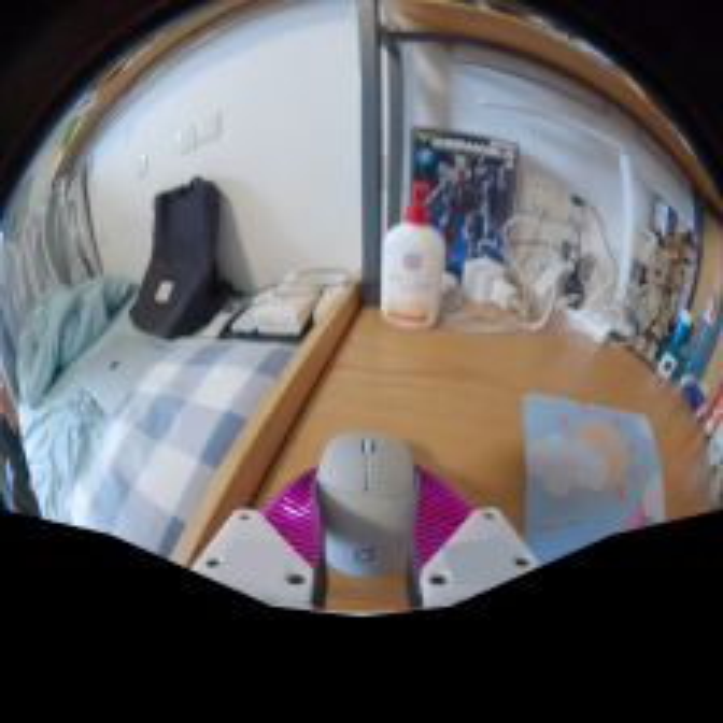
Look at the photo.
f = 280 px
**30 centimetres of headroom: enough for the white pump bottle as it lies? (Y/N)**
Y

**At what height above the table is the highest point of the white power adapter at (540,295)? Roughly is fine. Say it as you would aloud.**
ten centimetres

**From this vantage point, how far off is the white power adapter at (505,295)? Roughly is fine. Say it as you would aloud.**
forty-two centimetres

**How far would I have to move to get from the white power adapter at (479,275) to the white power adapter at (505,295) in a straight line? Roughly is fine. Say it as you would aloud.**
six centimetres

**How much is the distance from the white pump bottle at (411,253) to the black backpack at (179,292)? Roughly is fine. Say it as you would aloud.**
sixty-six centimetres

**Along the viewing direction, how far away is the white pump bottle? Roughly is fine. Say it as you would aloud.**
thirty-three centimetres

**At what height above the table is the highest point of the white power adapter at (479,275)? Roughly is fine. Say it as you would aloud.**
six centimetres

